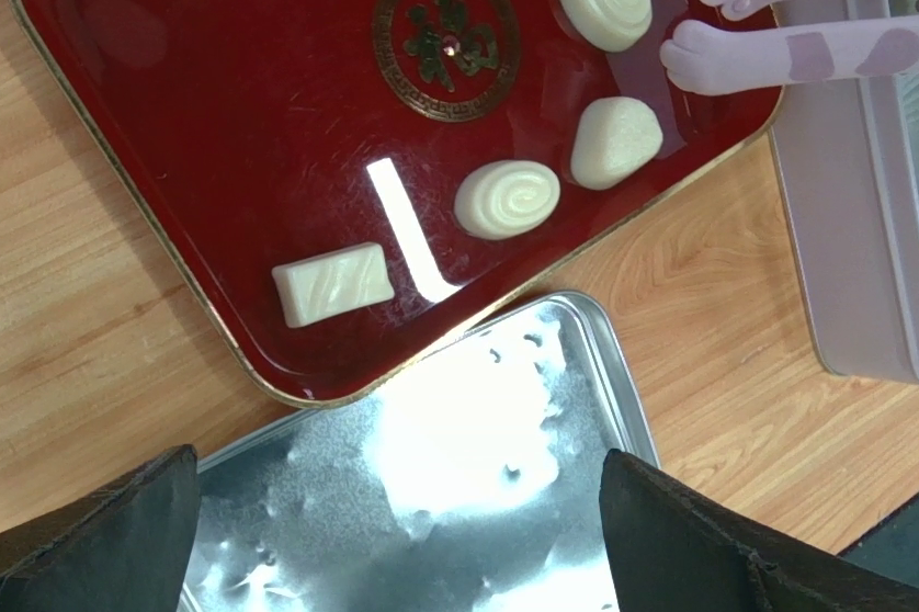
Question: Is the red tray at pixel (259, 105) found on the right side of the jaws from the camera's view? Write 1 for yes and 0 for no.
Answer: 0

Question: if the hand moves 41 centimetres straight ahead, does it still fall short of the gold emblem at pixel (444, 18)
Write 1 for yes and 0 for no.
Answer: 0

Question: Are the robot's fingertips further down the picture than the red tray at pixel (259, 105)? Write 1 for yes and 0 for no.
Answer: 1.

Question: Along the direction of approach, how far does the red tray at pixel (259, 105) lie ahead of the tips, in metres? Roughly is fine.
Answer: 0.13 metres.

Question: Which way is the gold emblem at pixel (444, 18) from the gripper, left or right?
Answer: Right.

